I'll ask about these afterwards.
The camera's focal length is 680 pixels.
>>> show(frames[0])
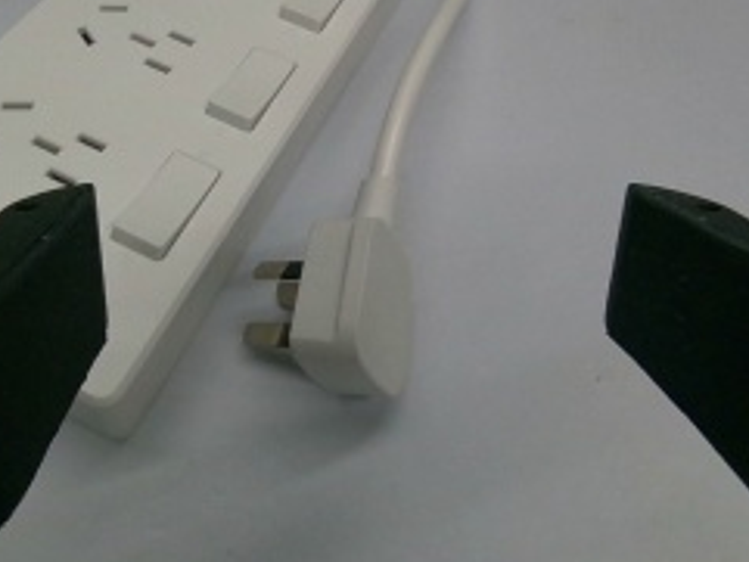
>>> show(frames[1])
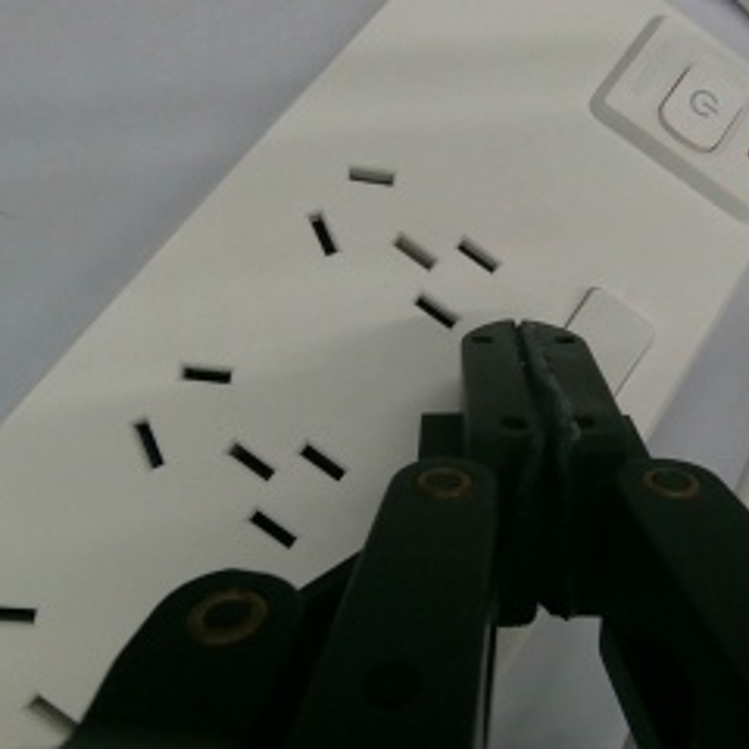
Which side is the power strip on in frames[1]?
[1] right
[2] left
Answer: [1] right
